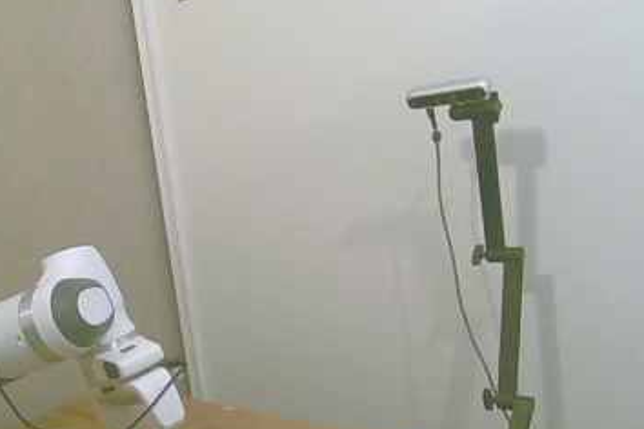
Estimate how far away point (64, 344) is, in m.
0.82
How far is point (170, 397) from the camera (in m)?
0.88
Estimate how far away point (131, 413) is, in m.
0.93
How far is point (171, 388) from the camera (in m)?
0.88
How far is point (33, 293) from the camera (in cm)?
83.8
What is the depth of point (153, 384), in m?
0.87
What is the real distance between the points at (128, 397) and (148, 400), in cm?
6.7
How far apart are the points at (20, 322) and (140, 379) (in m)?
0.16
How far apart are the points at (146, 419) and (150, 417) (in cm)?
1.3
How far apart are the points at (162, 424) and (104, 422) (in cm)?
17.7
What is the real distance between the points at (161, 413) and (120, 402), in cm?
10.2
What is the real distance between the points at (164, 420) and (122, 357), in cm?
9.5
